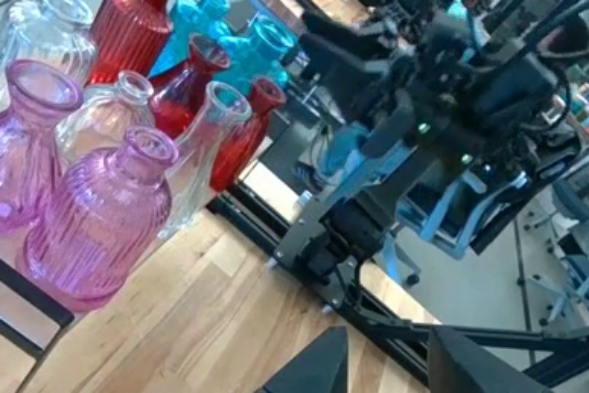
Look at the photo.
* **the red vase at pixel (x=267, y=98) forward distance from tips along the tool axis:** 37.3 centimeters
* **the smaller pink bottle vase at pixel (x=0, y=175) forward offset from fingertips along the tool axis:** 18.3 centimeters
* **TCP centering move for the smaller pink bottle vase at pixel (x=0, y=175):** left 21.1 centimeters / up 0.7 centimeters
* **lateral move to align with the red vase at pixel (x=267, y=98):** left 8.7 centimeters
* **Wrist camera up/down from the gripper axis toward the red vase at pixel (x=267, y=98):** up
